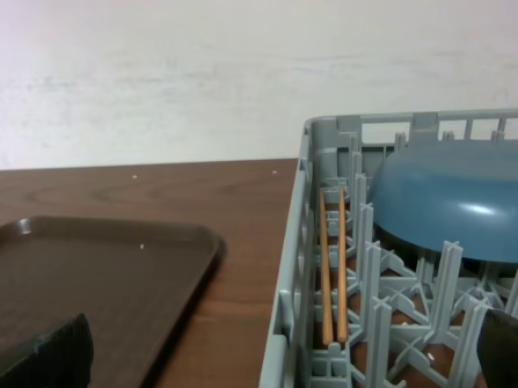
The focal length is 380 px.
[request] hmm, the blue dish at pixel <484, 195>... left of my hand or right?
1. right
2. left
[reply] 1
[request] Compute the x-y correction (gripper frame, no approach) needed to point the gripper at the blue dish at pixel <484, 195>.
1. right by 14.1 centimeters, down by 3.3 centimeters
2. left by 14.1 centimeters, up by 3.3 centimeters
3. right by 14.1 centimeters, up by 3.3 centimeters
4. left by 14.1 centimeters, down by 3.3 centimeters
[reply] 1
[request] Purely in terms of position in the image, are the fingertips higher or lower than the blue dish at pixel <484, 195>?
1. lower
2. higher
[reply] 1
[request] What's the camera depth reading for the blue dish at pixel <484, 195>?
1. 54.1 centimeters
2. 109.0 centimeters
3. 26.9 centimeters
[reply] 3
